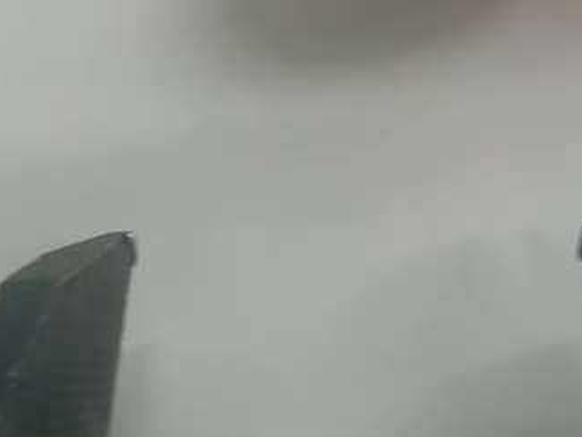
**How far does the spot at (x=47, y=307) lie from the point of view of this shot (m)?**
Depth: 0.071 m.

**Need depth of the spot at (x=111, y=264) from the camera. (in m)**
The spot at (x=111, y=264) sits about 0.093 m away.

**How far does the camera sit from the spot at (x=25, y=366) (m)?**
Depth: 0.065 m.

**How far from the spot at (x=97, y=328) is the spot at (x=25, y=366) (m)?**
Straight line: 0.021 m.

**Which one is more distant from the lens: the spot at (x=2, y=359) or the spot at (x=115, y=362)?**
The spot at (x=115, y=362).

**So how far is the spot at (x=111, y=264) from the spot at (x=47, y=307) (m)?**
About 0.022 m.

